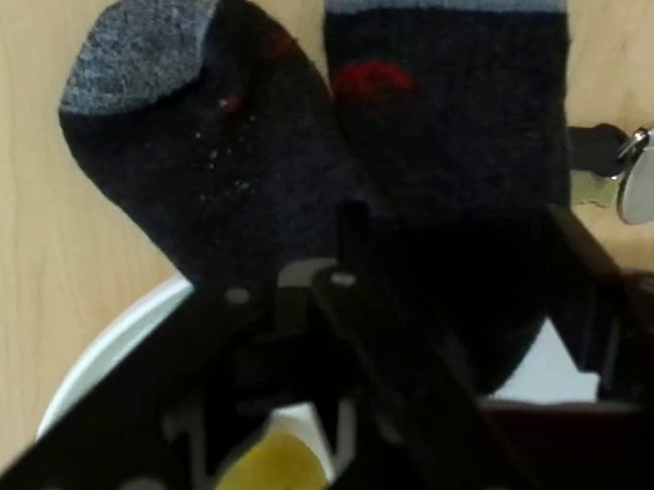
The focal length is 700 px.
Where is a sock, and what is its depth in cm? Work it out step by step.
Position in the image: (300, 156)
Edges: (131, 219), (302, 50)
Span in pixels = sqrt((302 - 131)^2 + (219 - 50)^2) = 240 px
Actual span ≈ 7.2 cm
Depth = focal length * actual span / span in pixels = 700 * 7.2 / 240 = 21.0 cm
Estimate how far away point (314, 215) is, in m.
0.20
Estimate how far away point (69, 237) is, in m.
0.24
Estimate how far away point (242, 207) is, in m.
0.20
